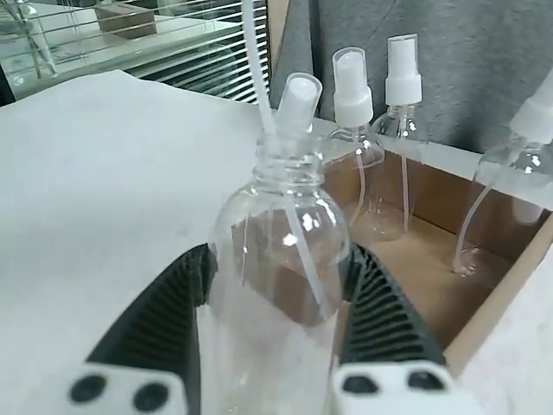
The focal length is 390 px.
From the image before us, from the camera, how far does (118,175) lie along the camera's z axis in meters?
0.420

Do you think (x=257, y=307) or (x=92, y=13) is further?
(x=92, y=13)

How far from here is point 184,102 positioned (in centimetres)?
61.0

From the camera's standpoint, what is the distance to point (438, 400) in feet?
0.236

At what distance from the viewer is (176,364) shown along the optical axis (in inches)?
3.33

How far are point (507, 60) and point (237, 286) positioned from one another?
0.346 meters

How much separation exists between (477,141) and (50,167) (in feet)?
1.512

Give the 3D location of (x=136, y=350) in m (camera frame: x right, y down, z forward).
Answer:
(-0.032, 0.031, 0.085)

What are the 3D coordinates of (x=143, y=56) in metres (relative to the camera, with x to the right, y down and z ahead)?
(-0.276, -0.292, 0.757)

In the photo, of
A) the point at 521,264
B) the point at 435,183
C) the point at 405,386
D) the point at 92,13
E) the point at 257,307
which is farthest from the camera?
the point at 92,13

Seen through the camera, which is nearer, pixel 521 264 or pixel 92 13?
pixel 521 264

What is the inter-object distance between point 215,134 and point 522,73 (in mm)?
344

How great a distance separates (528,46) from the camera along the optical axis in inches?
13.24

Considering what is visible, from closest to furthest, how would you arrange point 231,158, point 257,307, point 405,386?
1. point 405,386
2. point 257,307
3. point 231,158

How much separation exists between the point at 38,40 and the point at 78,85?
8.6 cm

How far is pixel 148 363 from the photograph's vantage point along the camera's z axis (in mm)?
83

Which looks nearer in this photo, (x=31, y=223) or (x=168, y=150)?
(x=31, y=223)

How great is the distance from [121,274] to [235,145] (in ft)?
0.777

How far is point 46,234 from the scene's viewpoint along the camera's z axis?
1.100 ft

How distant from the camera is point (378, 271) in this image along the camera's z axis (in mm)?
115

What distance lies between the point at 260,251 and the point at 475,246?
21.2 centimetres

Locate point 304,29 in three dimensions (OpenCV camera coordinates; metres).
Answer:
(0.023, -0.217, 0.477)

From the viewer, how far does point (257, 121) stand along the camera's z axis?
0.548 meters
